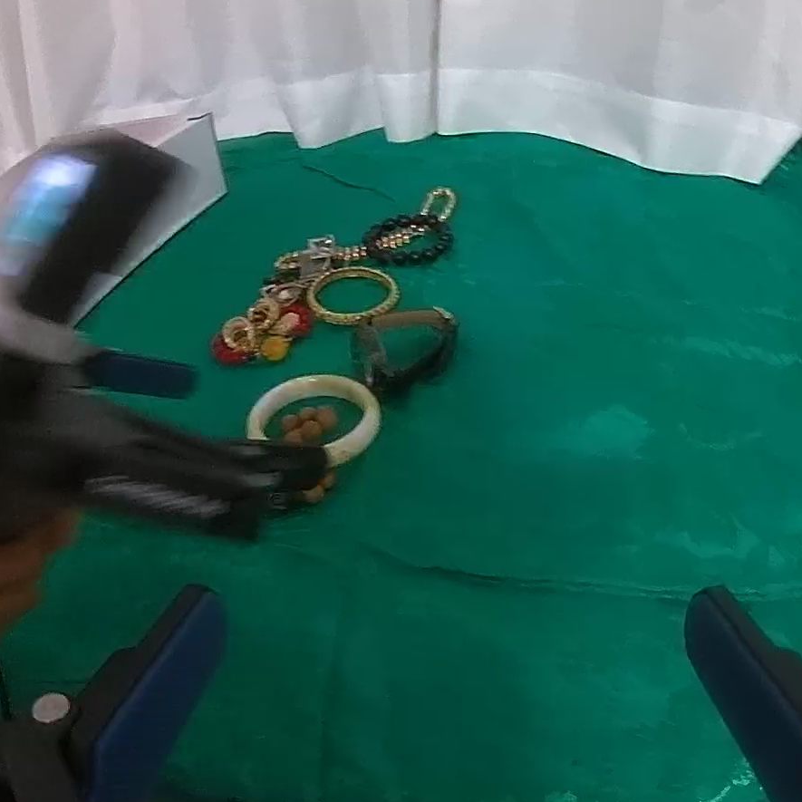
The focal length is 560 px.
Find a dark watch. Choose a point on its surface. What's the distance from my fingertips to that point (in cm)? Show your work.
Where the fingertips would meet: pixel (459, 576), depth ≈ 12.9 cm
Dark watch: pixel (389, 380), depth ≈ 33.5 cm
Ahead = object depth - fingertip depth = 33.5 - 12.9 = 20.6 cm
Right of the fingertips ≈ -4.1 cm
Down from the fingertips ≈ -6.2 cm
Total distance = sqrt(ahead^2 + right^2 + down^2) = sqrt(20.6^2 + (-4.1)^2 + (-6.2)^2) = 21.9 cm
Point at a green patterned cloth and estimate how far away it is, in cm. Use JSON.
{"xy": [761, 391], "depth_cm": 33.8}
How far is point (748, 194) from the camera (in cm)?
55.3
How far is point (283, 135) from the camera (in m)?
0.662
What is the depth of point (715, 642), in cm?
9.0
